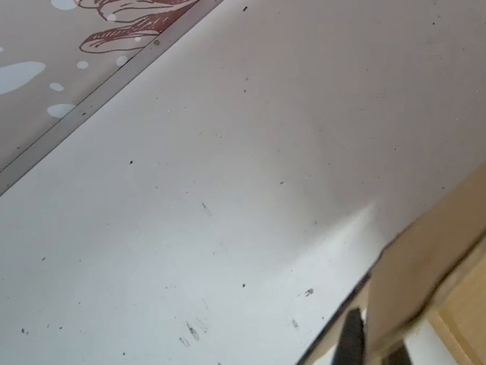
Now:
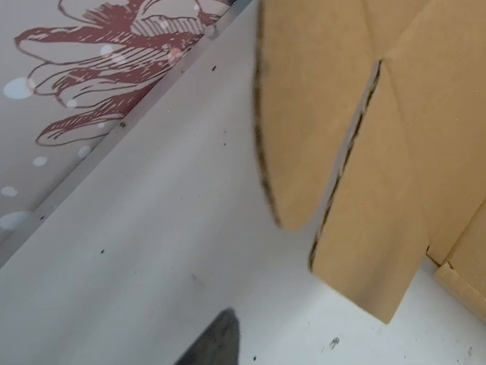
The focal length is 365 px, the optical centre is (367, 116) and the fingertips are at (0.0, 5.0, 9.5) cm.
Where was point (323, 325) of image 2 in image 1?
[303, 276]
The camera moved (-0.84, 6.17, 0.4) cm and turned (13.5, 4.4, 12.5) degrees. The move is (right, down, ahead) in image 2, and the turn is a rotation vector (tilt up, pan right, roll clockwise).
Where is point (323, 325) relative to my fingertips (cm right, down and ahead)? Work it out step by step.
Match in image 1: (303, 276)
Lens distortion: small
Corrected for the turn = (303, 276) rotated by (-13.5, -4.4, -12.5) degrees = (315, 412)
Shift in y = 412 - 325 = 87 px
Pixels from centre = 412 - 116 = 296 px
Depth = (focal length * move down - pixels from centre * move ahead) / shift = (365 * 6.17 - 296 * 0.4) / 87 = (2252.05 - 118.4) / 87 = 2133.65 / 87 = 24.5 cm
Right of the camera ≈ -3.0 cm
Down from the camera ≈ 13.1 cm
Offset = (right, down, depth) - fingertips = (-3.0, 13.1, 24.5) - (0.0, 5.0, 9.5) = (-3.0, 8.1, 15.0) cm
Between the fingers? no
